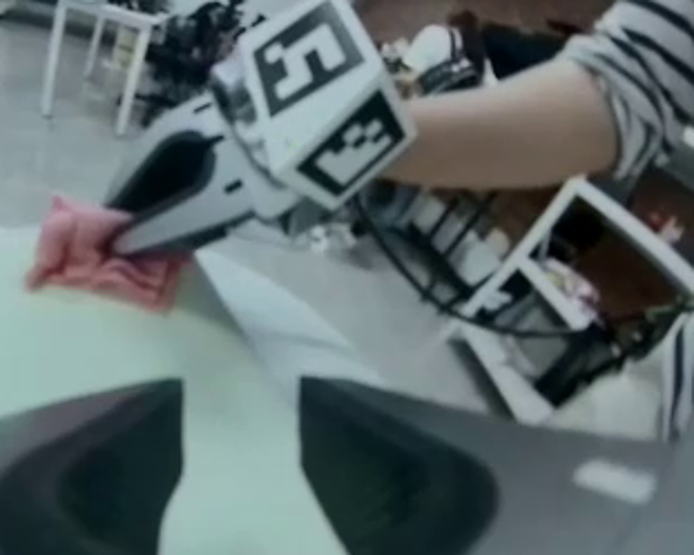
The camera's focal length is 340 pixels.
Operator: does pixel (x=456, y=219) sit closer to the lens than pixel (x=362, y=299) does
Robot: Nope.
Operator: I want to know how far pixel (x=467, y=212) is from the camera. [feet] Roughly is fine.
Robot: 9 ft.
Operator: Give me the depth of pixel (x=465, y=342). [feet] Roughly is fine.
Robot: 7 ft.
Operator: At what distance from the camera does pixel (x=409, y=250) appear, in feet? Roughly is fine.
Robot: 9 ft.
